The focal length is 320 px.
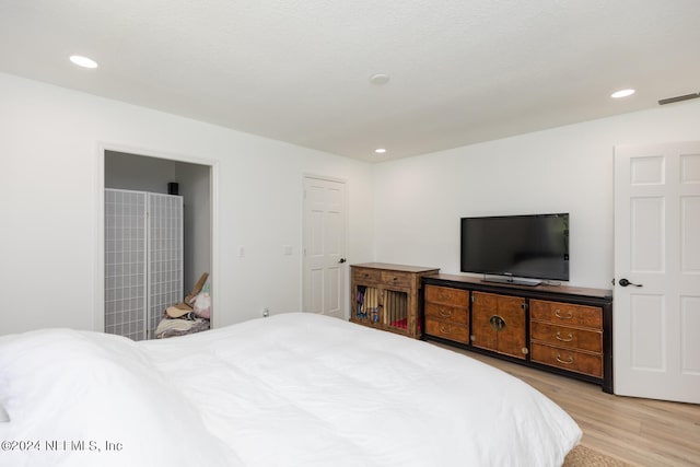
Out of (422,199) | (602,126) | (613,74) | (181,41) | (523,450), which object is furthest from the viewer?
(422,199)

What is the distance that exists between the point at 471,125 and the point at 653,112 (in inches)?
59.5

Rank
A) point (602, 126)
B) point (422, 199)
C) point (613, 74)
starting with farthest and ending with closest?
point (422, 199), point (602, 126), point (613, 74)

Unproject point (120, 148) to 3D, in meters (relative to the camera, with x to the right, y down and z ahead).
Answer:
(-1.94, -0.72, 2.71)

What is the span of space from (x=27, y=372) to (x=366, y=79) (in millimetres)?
2291

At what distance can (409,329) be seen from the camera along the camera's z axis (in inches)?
155

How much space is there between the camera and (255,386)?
52.0 inches

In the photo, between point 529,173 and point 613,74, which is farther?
point 529,173

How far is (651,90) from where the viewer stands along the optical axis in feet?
8.10

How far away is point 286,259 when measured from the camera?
3.87m

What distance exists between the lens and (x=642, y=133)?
289 cm

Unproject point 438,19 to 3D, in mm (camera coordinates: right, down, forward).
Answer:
(448, -1091, 1631)

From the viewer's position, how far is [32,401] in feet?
3.06

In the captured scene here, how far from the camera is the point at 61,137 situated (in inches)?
95.7

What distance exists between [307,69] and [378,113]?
0.95 meters

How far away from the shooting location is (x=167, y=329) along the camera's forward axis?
3.32 meters

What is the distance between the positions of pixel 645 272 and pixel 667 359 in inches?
27.0

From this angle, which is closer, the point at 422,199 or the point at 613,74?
the point at 613,74

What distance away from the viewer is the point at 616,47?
1884mm

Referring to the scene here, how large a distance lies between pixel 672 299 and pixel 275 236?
12.0 feet

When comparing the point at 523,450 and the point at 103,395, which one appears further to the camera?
the point at 523,450

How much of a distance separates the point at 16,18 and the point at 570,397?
4366 mm

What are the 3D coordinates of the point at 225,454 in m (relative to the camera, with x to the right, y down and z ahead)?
(-0.33, 0.59, 0.86)
